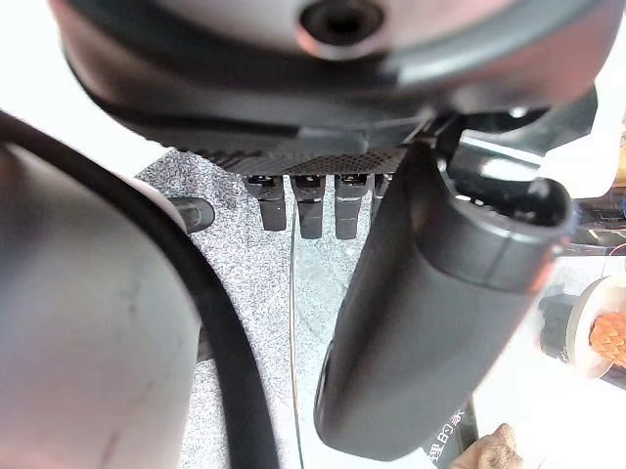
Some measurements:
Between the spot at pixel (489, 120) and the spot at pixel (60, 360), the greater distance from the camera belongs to the spot at pixel (60, 360).
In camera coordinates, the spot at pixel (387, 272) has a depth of 6.3 centimetres.
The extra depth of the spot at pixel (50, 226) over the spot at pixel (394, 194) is 7.3 centimetres.
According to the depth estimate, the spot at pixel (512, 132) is 5.3 centimetres from the camera.
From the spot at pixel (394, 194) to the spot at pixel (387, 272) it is 1.7 centimetres.
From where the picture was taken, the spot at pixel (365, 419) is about 8.0 centimetres away.
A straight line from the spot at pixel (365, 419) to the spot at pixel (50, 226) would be 16.3 centimetres long.
